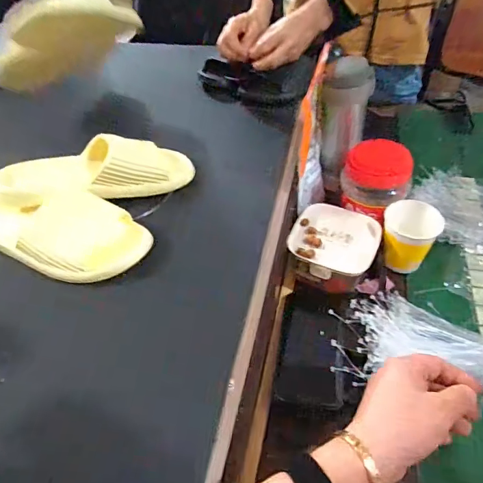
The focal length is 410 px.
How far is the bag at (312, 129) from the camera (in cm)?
58.7
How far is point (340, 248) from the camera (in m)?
0.537
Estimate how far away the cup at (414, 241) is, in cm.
56.4
